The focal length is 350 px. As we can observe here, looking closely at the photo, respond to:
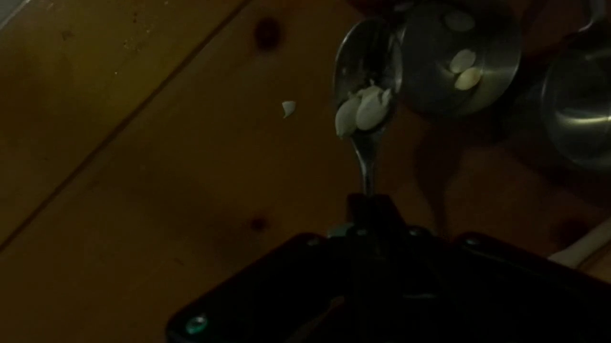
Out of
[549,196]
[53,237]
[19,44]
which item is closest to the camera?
[19,44]

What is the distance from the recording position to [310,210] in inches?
9.52

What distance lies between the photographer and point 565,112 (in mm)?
236

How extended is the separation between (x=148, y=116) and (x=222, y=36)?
6.7 cm

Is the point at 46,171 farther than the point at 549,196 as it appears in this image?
No

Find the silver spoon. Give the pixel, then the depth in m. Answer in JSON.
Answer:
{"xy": [368, 53], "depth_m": 0.151}

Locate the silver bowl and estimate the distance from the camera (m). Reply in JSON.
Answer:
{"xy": [459, 70], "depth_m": 0.229}

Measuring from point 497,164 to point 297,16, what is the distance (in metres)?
0.17

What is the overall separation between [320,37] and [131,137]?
0.434 ft

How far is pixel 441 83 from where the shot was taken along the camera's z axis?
0.750ft

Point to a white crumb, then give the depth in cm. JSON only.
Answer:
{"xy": [288, 108], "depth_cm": 22.4}

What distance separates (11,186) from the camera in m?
0.21

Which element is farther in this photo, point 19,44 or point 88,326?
point 88,326

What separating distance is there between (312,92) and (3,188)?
0.20 m

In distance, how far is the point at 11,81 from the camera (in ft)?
0.67

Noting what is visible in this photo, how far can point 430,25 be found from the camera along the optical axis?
0.22 metres

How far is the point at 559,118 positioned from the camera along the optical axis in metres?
0.24

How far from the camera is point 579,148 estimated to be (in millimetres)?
227

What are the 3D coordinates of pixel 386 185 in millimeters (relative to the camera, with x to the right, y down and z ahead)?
(54, 8, 244)

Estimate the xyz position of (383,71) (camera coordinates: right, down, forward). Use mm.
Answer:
(33, -45, 152)
